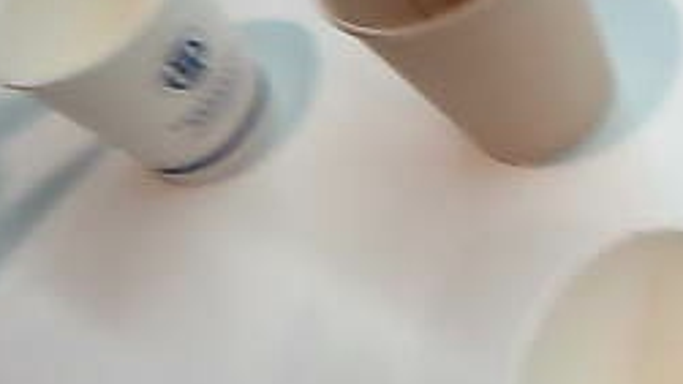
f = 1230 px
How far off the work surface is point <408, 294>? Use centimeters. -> 0.0 cm
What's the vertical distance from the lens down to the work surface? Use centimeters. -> 32.1 cm
